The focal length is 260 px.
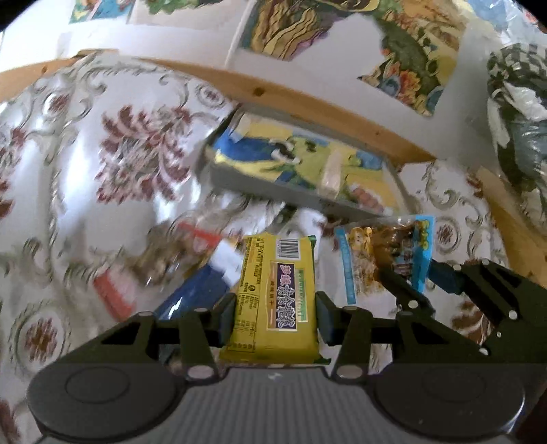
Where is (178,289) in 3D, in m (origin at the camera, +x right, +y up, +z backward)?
(-0.092, -0.049, -0.223)

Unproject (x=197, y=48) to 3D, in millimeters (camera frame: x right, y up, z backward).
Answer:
(-182, 437, -444)

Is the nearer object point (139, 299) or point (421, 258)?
point (421, 258)

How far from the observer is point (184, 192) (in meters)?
0.328

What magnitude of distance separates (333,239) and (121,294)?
0.896 ft

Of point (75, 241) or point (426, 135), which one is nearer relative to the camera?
point (75, 241)

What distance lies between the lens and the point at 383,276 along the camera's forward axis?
0.185 metres

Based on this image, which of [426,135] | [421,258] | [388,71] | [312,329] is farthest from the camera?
[426,135]

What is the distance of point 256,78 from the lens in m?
0.453

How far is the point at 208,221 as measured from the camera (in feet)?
1.062

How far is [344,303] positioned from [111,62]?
52.4 cm

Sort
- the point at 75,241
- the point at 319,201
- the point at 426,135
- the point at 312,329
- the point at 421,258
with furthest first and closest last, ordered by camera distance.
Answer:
the point at 426,135 → the point at 319,201 → the point at 75,241 → the point at 421,258 → the point at 312,329

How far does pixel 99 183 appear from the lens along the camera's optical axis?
24.1cm

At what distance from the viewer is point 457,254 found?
338mm

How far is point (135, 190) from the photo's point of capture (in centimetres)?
26.9

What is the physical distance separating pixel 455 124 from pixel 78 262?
2.821 ft

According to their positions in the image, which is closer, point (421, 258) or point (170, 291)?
point (421, 258)

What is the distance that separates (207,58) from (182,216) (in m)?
0.414

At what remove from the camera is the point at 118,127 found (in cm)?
26.8

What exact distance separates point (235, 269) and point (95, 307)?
6.01 inches

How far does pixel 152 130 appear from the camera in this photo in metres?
0.304

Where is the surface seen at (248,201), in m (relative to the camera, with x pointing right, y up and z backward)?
(-0.039, 0.051, -0.355)

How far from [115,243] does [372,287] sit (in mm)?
260
